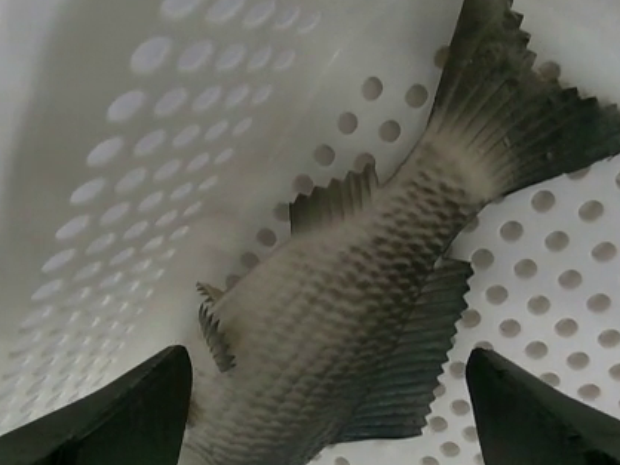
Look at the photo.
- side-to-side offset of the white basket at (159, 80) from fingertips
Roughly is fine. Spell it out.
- Left three centimetres
